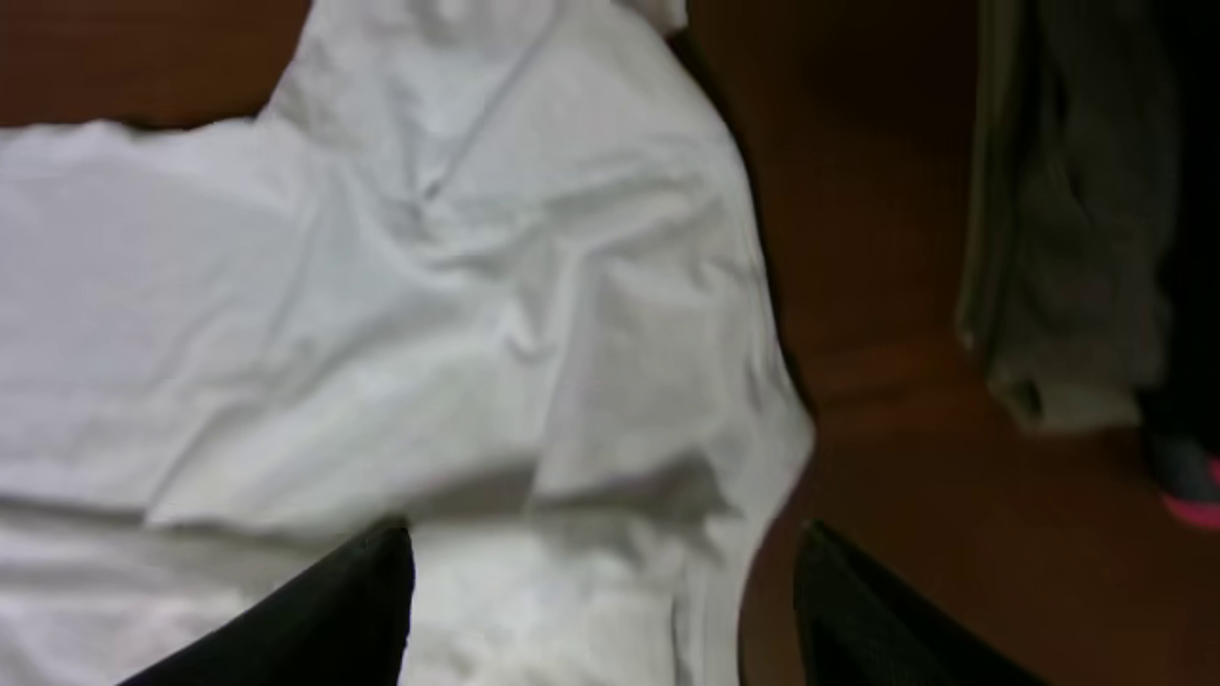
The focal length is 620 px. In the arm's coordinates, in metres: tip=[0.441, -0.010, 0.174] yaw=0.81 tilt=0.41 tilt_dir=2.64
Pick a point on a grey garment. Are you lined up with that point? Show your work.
Grey garment: pixel (1068, 210)
Where the gripper would land: (653, 407)
Error right in the picture ≈ 0.144 m
Error up in the picture ≈ 0.076 m
Picture right, in the arm's axes = (cos(yaw), sin(yaw)) = (cos(0.81), sin(0.81)) = (0.689, 0.724)
Picture up, in the arm's axes = (-sin(yaw), cos(yaw)) = (-0.724, 0.689)
Move = error right * picture right + error up * picture up = 0.144 * (0.689, 0.724) + 0.076 * (-0.724, 0.689) = (0.044, 0.157) m
Goal = tip + move = (0.441, -0.010) + (0.044, 0.157) = (0.485, 0.147) m
Distance to move = sqrt(0.044^2 + 0.157^2) = 0.163 m
Lined up (within 0.02 m)? 0.163 >= 0.02, so no
